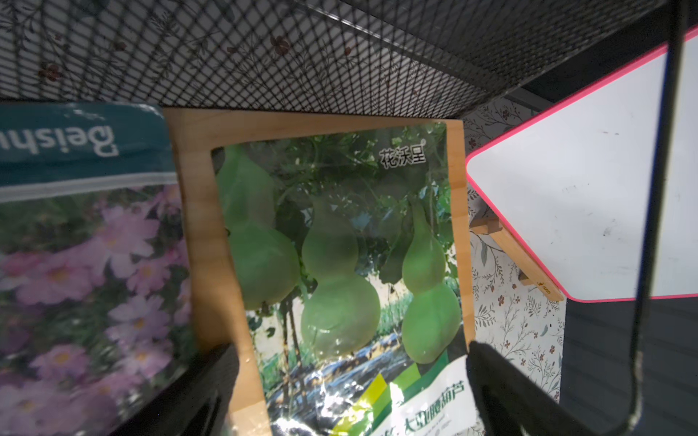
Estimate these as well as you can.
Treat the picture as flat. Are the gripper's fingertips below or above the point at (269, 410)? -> Above.
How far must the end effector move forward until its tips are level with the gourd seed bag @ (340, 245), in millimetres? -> 36
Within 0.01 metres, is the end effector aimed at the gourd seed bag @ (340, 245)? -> No.
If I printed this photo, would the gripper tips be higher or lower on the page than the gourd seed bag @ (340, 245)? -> Lower.
